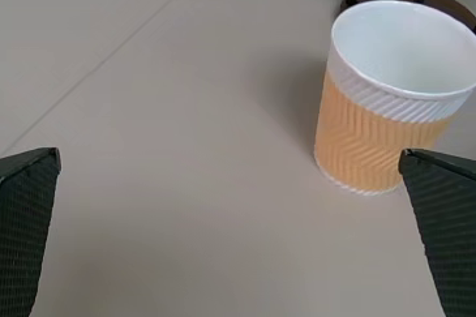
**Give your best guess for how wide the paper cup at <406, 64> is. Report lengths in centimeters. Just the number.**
6.7

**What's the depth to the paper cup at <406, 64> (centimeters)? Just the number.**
27.9

